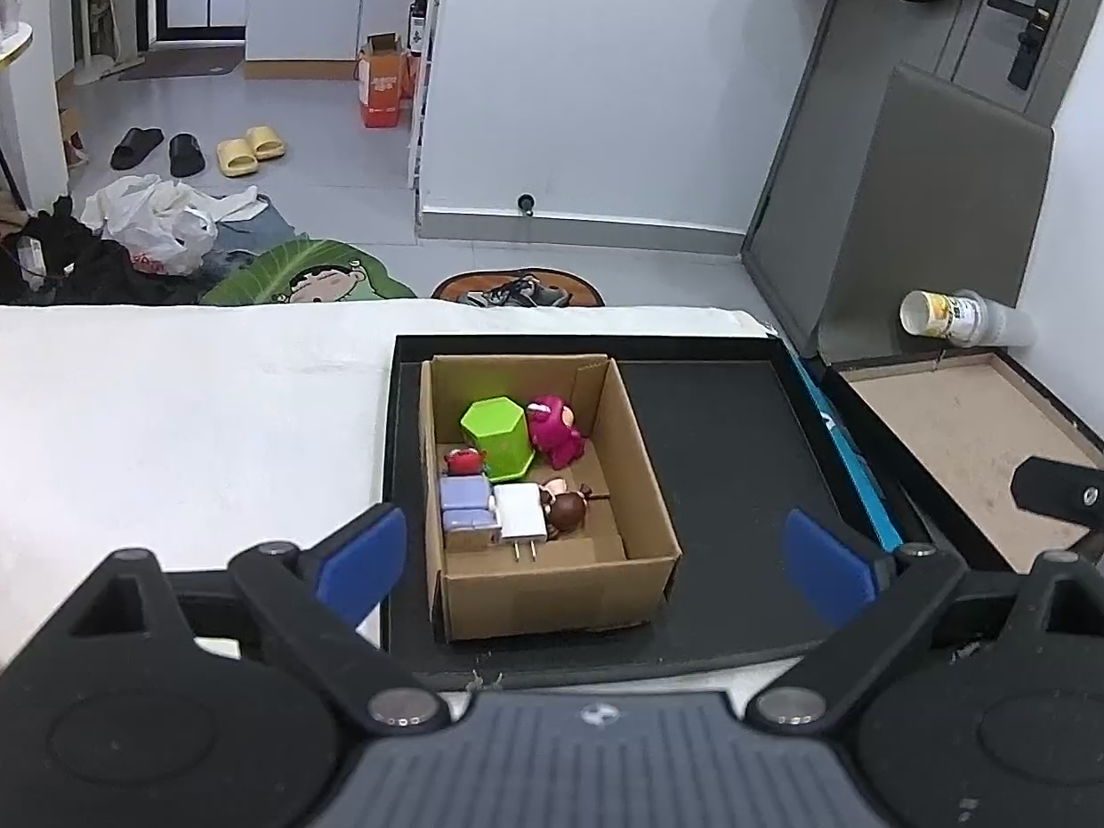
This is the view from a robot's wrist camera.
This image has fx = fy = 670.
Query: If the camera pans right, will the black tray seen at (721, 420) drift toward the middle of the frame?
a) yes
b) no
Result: a
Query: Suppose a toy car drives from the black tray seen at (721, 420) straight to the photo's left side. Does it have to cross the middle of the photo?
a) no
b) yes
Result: b
